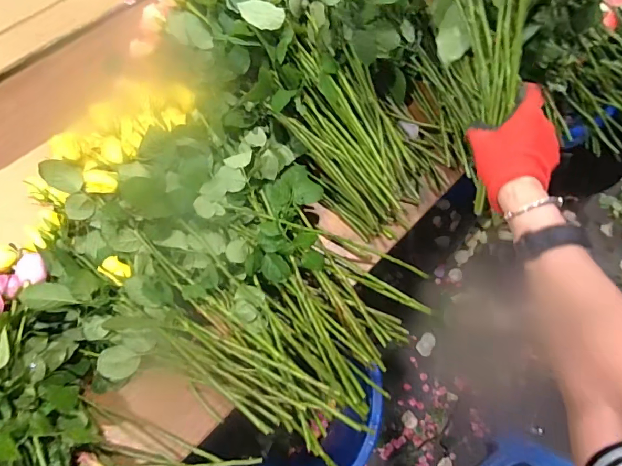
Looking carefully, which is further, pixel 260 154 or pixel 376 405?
pixel 376 405

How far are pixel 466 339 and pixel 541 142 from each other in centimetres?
112.9

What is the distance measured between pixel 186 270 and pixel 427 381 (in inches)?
41.95

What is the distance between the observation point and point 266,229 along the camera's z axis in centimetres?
59.6

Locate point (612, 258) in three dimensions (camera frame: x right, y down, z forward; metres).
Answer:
(1.100, 0.093, 1.511)

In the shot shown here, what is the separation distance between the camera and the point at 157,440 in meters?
0.597

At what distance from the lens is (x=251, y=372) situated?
600mm

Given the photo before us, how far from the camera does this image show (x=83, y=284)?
556mm

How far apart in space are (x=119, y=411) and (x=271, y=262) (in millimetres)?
318

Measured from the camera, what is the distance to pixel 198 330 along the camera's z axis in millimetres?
597

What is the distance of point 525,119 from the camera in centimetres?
45.6

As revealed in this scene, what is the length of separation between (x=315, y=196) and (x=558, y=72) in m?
0.507

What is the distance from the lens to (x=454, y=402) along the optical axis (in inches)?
54.52

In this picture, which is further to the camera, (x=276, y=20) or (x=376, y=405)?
(x=376, y=405)

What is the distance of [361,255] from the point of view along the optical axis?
26.66 inches

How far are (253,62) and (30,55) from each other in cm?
49.9

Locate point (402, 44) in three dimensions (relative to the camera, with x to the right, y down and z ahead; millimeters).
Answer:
(151, -311, 690)

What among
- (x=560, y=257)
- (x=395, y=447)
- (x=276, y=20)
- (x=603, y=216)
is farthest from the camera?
(x=603, y=216)

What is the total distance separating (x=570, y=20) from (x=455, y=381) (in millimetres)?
1129

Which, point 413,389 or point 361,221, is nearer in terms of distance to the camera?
point 361,221

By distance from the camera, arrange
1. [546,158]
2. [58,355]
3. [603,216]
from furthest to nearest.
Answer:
[603,216]
[58,355]
[546,158]

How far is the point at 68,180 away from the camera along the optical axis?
574 millimetres

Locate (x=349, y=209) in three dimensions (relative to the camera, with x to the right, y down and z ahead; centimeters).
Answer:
(6.6, -4.0, 70.2)
